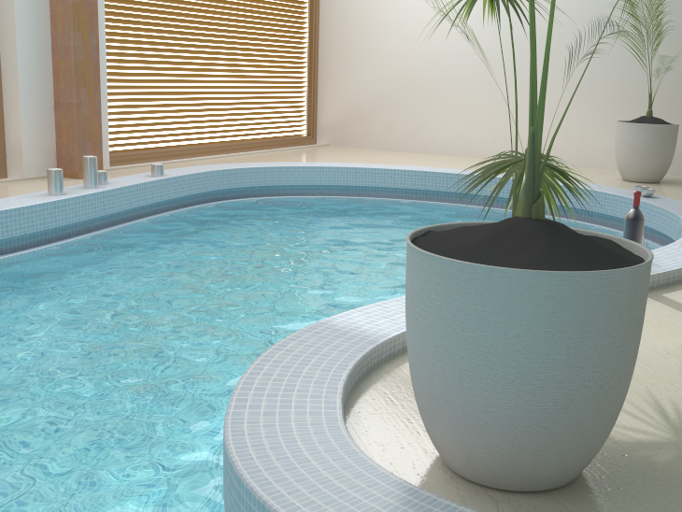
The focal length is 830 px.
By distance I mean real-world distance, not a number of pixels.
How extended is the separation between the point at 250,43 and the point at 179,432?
8.60 metres

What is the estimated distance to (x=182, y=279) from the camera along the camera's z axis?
17.5ft

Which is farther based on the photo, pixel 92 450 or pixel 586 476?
pixel 92 450

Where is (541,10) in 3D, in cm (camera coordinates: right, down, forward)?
(250, -306, 1026)

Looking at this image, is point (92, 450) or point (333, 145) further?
point (333, 145)

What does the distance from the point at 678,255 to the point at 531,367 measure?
3291 millimetres

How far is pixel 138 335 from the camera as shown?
13.8 ft

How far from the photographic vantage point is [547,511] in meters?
2.12

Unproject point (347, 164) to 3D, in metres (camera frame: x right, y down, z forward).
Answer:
(0.07, -0.99, 9.03)

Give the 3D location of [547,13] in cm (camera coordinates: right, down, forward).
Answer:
(257, -302, 1023)

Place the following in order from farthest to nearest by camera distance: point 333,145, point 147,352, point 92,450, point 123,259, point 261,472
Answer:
1. point 333,145
2. point 123,259
3. point 147,352
4. point 92,450
5. point 261,472

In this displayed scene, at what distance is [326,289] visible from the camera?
521 centimetres

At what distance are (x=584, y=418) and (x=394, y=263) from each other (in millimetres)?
3899

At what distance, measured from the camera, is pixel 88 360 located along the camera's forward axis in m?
3.86

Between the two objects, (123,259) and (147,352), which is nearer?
(147,352)

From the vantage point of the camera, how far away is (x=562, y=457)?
2116mm

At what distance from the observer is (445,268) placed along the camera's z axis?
80.8 inches

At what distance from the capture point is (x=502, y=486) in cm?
220

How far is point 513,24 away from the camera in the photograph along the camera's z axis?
10470 millimetres

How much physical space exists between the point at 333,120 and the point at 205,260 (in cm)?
653

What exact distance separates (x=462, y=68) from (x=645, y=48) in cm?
262

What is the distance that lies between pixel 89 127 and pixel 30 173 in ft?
2.23

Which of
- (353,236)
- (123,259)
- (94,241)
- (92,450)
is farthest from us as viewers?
(353,236)
